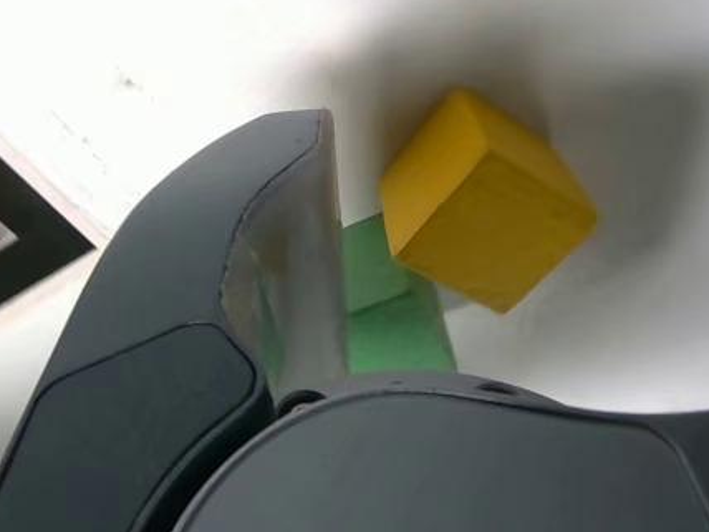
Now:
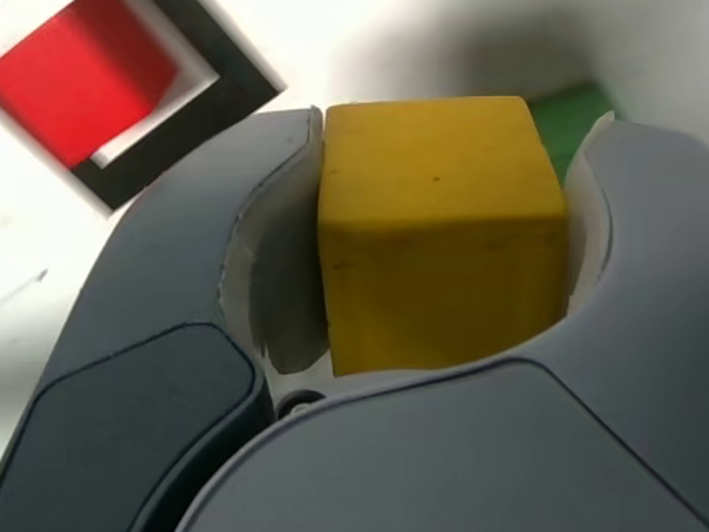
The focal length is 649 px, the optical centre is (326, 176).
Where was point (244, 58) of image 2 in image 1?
[52, 211]
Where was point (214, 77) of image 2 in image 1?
[11, 234]
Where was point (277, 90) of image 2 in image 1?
[94, 243]
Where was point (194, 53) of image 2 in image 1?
out of view
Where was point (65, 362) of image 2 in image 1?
on the gripper
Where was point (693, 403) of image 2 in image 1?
on the gripper
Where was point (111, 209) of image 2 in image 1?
out of view
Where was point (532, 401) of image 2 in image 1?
on the gripper
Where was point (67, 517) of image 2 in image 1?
on the gripper
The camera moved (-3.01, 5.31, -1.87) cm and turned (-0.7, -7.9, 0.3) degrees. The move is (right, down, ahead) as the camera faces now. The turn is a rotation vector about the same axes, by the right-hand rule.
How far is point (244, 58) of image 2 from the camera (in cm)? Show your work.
Match in image 1: (52, 211)
Lens distortion: small
Without the rotation = (52, 211) rotated by (0.7, 7.9, -0.3) degrees = (153, 203)
Disparity in y = 203 − 58 = 145 px
Pixels from centre = 203 − 176 = 27 px
Depth = (focal length × move down − pixels from centre × move ahead) / disparity = (649 × 5.31 − 27 × (-1.87)) / 145 = (3446.19 − (-50.49)) / 145 = 3496.68 / 145 = 24.1 cm
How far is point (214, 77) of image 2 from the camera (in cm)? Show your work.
Match in image 1: (11, 234)
Lens distortion: small
Without the rotation = (11, 234) rotated by (0.7, 7.9, -0.3) degrees = (116, 224)
Disparity in y = 224 − 77 = 147 px
Pixels from centre = 224 − 176 = 48 px
Depth = (focal length × move down − pixels from centre × move ahead) / disparity = (649 × 5.31 − 48 × (-1.87)) / 147 = (3446.19 − (-89.76)) / 147 = 3535.95 / 147 = 24.1 cm
